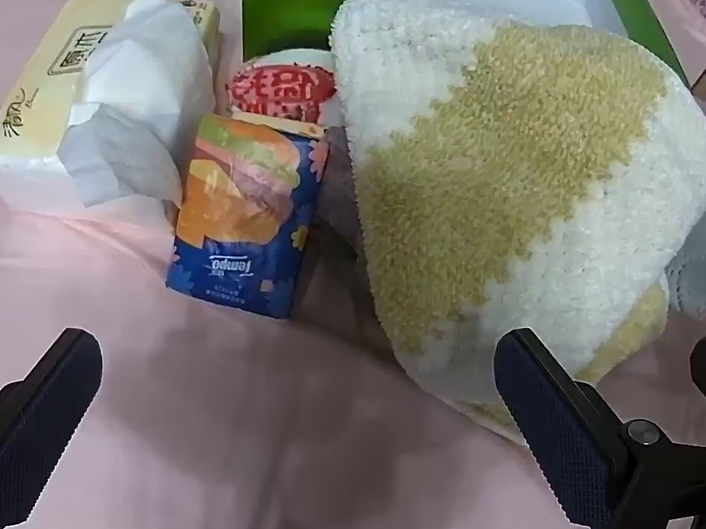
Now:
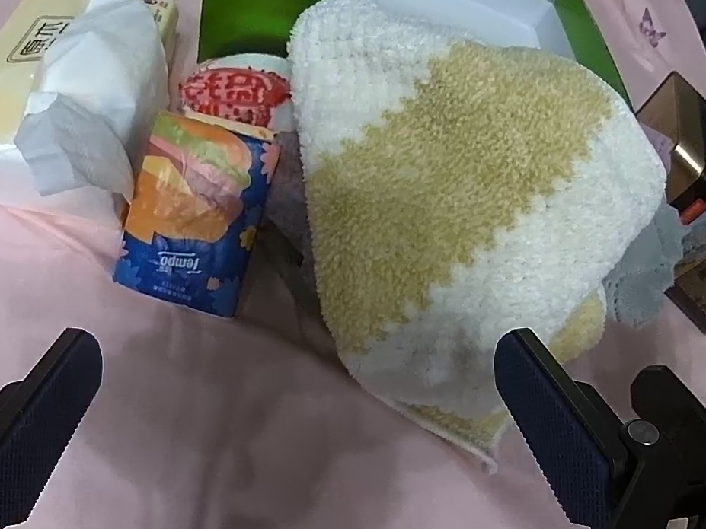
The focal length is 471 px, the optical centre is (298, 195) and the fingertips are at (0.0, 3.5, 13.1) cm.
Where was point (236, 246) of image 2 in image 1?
[288, 247]
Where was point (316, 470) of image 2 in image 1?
[374, 473]
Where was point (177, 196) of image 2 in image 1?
[227, 199]
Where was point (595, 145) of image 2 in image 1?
[651, 125]
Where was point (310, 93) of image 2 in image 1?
[355, 87]
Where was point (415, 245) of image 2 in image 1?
[470, 239]
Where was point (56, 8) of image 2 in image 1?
[94, 18]
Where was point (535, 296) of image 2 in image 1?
[595, 289]
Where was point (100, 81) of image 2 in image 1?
[143, 88]
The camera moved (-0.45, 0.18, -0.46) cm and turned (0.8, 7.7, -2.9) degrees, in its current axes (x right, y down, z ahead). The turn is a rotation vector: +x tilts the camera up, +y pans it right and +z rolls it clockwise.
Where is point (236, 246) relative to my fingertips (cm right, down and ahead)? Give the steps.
Match in image 1: (288, 247)
Lens distortion: small
Without the rotation = (288, 247) rotated by (-0.8, -7.7, 2.9) degrees = (221, 252)
Shift in x = 221 - 236 = -15 px
Pixels from centre = 221 - 298 = -77 px
Depth = (focal length * move right - pixels from centre * move ahead) / shift = (471 * (-0.45) - (-77) * (-0.46)) / (-15) = (-211.95 - 35.42) / (-15) = -247.37 / (-15) = 16.5 cm
Right of the camera = (x - centre x) * depth / focal length = (236 - 298) * 16.5 / 471 = -2.2 cm
Down from the camera = (y - centre y) * depth / focal length = (246 - 195) * 16.5 / 471 = 1.8 cm
Offset = (right, down, depth) - fingertips = (-2.2, 1.8, 16.5) - (0.0, 3.5, 13.1) = (-2.2, -1.7, 3.4) cm
Between the fingers? no
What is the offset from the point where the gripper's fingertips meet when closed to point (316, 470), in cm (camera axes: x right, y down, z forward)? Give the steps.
Match in image 1: (374, 473)
Lens distortion: too large to triangulate
Depth ~ 15.9 cm
Right of the camera ~ 0.7 cm
Down from the camera ~ 10.6 cm
Offset = (right, down, depth) - fingertips = (0.7, 10.6, 15.9) - (0.0, 3.5, 13.1) = (0.7, 7.1, 2.8) cm
Between the fingers? no
